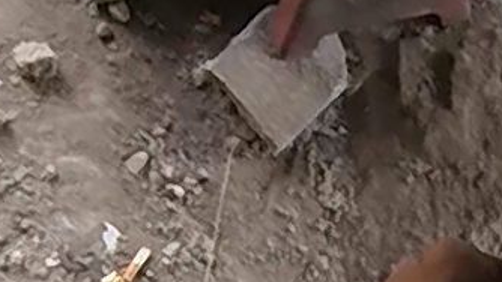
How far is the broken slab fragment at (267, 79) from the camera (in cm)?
74.9
